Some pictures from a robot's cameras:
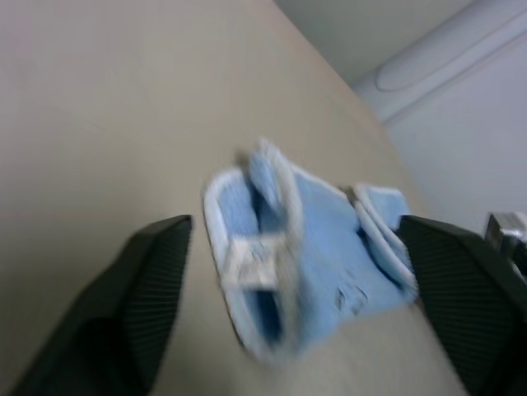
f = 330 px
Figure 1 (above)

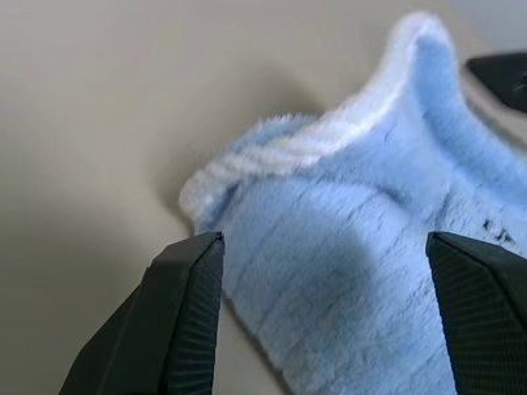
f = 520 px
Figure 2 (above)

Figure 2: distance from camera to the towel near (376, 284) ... 13.8 cm
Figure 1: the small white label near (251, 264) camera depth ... 15.0 cm
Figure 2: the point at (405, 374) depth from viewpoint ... 13.6 cm
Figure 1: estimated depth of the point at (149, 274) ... 6.8 cm
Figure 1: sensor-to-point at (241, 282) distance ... 14.6 cm
